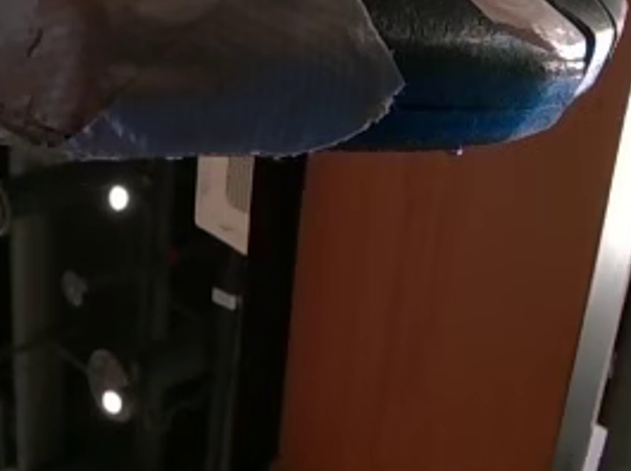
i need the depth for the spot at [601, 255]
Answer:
Around 0.597 m.
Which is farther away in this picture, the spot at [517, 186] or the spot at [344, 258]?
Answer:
The spot at [344, 258].
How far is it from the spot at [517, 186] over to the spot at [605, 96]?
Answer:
Around 0.090 m.
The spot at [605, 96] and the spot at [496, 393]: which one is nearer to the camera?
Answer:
The spot at [605, 96].
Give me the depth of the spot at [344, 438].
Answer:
Around 0.832 m.
